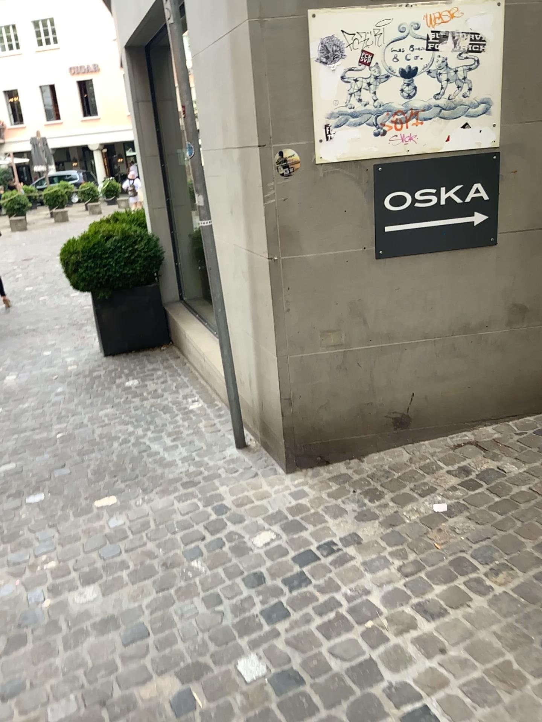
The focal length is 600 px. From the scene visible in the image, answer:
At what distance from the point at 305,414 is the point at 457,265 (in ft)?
3.26

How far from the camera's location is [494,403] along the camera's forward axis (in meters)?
3.00

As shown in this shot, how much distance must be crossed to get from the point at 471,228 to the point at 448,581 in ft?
4.99

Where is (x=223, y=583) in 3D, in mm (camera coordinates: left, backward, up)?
(172, -2207, -849)

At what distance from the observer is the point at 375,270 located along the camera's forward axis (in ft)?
8.89

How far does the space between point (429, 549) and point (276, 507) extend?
716 millimetres

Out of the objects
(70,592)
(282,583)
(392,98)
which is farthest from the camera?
(392,98)

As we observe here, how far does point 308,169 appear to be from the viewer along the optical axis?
2.53 m

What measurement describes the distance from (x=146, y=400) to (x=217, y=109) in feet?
7.19

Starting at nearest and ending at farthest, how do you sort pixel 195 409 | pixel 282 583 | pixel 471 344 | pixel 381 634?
1. pixel 381 634
2. pixel 282 583
3. pixel 471 344
4. pixel 195 409

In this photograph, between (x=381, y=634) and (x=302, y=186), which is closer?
(x=381, y=634)

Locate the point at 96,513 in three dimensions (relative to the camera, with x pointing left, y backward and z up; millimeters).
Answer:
(829, -2865, -765)

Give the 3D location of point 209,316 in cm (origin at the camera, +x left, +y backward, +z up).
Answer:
(44, -438, 27)

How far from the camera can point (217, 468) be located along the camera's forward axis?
3.14 metres

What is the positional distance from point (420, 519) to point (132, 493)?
1421 millimetres

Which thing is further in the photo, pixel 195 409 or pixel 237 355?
pixel 195 409

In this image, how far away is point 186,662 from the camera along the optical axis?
1871 millimetres

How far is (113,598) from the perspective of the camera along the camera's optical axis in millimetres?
2240

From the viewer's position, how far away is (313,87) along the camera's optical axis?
2.43 m

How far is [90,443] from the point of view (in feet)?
12.1

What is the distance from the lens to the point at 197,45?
2.82 m

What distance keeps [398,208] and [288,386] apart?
946 millimetres

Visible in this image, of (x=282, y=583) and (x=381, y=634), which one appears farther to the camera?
(x=282, y=583)
